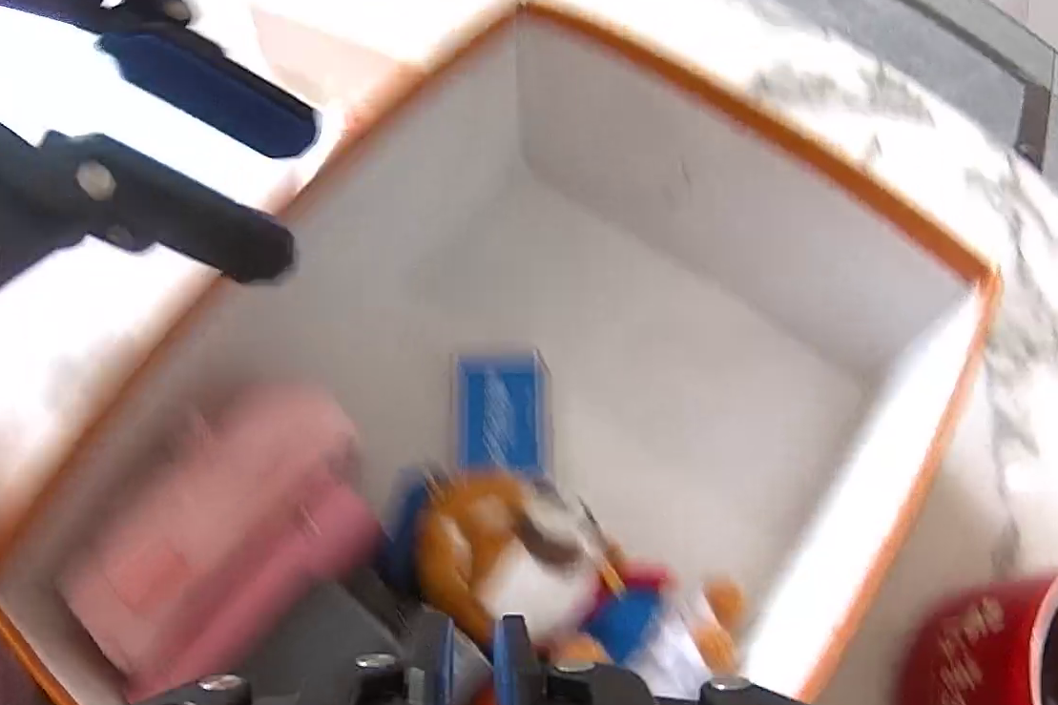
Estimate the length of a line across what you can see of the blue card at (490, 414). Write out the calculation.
Real size ~ 3.9 cm
Edges: (454, 415), (547, 413)
Apparent size = sqrt((547 - 454)**2 + (415 - 413)**2) = 93 px
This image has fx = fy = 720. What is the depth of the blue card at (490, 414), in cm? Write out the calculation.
Depth = focal length * real size / apparent size = 720 * 3.9 / 93 = 30.2 cm
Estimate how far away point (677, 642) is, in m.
0.26
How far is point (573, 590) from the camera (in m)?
0.26
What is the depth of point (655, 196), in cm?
30.5
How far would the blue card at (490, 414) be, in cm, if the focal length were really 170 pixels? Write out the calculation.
Depth = focal length * real size / apparent size = 170 * 3.9 / 93 = 7.1 cm
